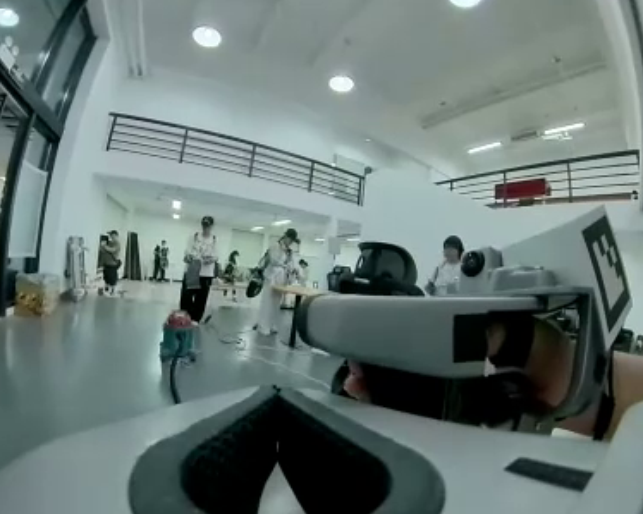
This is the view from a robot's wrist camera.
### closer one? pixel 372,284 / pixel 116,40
Pixel 372,284.

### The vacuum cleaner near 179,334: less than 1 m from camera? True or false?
False.

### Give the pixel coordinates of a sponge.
I can't answer that: there isn't a sponge in the photo.

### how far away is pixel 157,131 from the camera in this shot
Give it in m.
4.36 m.

